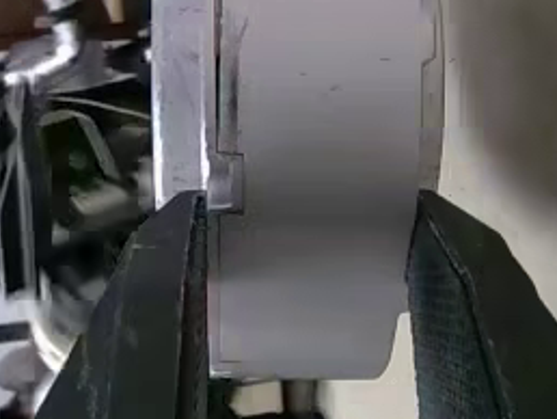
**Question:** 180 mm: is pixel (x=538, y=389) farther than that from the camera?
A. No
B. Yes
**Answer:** A. No

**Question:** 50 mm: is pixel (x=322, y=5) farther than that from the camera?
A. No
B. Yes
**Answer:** B. Yes

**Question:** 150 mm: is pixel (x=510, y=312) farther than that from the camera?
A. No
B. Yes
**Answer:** A. No

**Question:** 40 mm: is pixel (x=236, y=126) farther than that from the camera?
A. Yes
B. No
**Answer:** A. Yes

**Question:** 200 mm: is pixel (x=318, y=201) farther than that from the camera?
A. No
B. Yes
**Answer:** A. No

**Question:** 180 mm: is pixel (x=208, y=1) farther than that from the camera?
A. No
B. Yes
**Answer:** A. No

